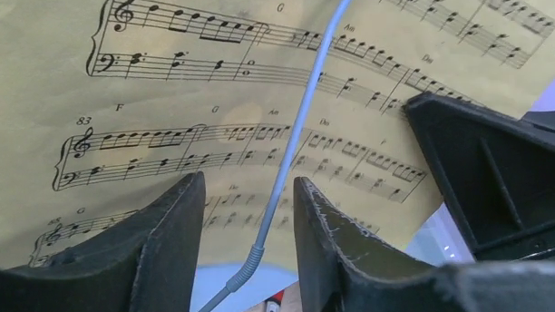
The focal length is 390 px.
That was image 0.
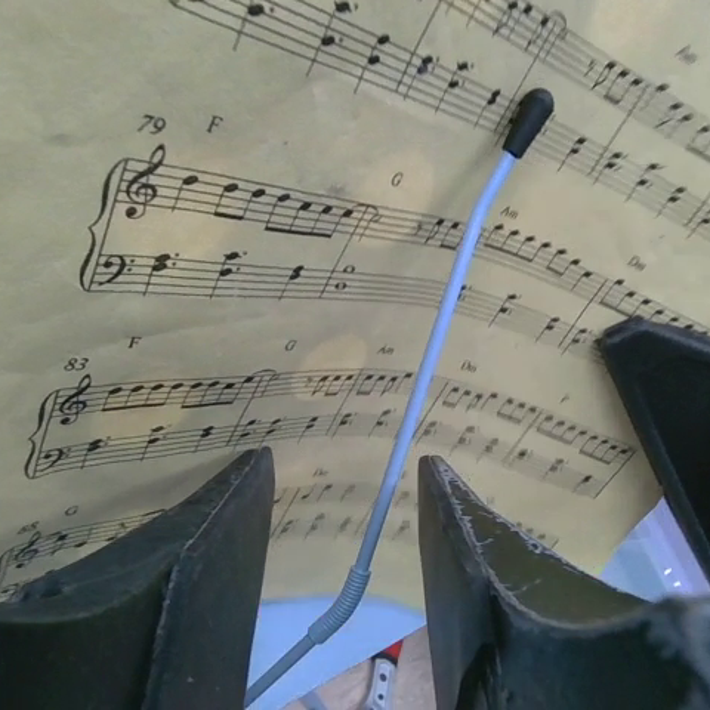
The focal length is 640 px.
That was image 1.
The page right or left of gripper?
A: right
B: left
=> B
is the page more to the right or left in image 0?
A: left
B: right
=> A
